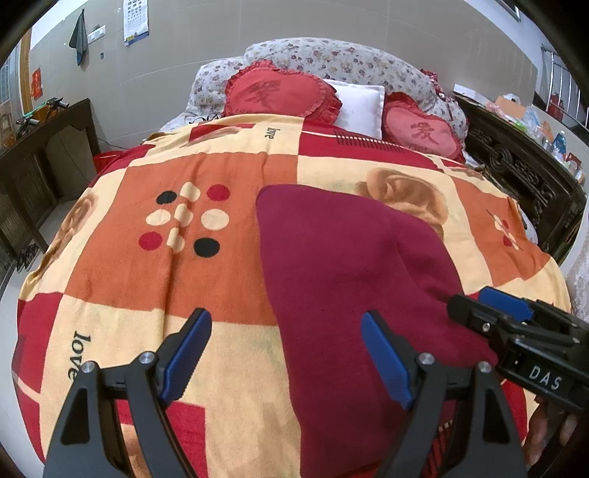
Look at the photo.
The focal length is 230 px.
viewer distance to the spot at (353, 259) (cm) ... 18
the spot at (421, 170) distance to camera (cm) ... 34
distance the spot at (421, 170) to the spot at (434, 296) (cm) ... 29
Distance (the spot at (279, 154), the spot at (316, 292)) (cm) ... 26
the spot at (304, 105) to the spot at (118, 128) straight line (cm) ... 134
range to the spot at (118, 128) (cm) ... 106
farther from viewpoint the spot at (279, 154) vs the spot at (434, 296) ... spot at (279, 154)
